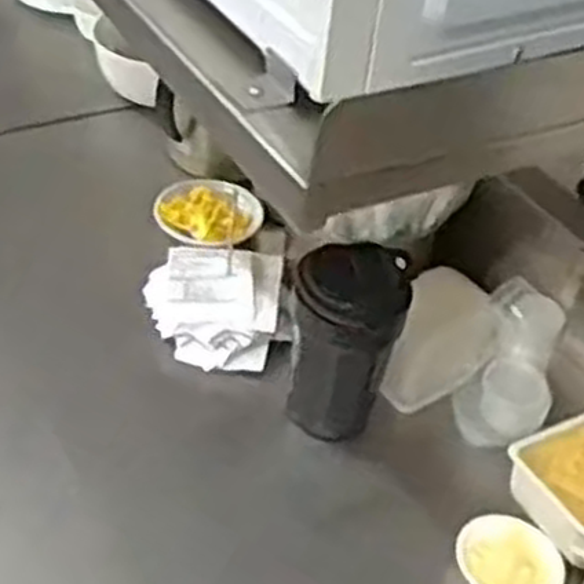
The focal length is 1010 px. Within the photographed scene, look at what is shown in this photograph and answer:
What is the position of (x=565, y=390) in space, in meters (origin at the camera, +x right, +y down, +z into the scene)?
(0.221, 0.078, 0.854)

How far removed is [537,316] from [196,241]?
34.0cm

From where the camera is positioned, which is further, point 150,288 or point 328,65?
point 150,288

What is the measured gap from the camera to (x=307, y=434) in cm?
89.1

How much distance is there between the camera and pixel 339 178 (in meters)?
0.53

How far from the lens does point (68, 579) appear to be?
742mm

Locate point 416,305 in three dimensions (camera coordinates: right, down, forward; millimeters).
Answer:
(106, 10, 882)

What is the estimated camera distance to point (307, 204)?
52.5 cm

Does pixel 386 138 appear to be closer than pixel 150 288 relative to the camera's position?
Yes

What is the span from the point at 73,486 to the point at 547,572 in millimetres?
346

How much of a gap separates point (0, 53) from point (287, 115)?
3.383 feet

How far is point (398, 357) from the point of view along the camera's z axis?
884 millimetres

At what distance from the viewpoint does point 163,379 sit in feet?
2.77

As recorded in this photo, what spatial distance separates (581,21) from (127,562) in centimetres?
48.8

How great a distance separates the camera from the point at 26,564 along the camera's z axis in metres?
0.74

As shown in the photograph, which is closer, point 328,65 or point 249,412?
point 328,65

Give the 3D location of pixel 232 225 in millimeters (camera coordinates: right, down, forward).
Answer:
(-63, -70, 1039)

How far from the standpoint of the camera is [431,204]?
2.943 feet

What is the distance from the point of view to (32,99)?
4.925 feet

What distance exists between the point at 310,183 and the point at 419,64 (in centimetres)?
11.3

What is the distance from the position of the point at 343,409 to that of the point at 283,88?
32.1 cm
